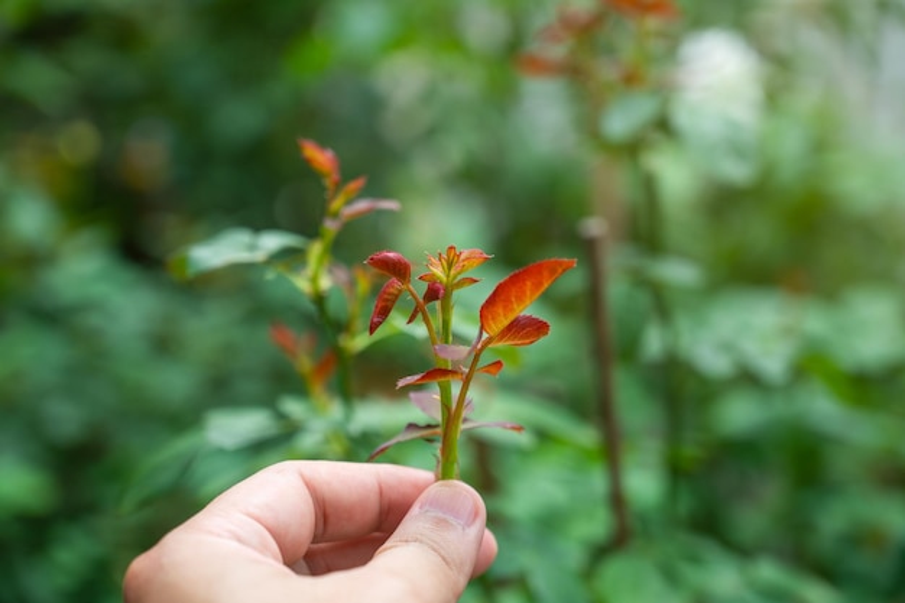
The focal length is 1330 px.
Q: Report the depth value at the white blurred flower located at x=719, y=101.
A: 90.1 centimetres
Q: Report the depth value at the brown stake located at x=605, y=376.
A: 91.1 centimetres
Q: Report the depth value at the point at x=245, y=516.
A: 60.6 centimetres
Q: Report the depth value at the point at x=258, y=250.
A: 72.3 centimetres
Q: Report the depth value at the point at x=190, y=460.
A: 75.4 centimetres
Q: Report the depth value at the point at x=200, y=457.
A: 77.3 centimetres
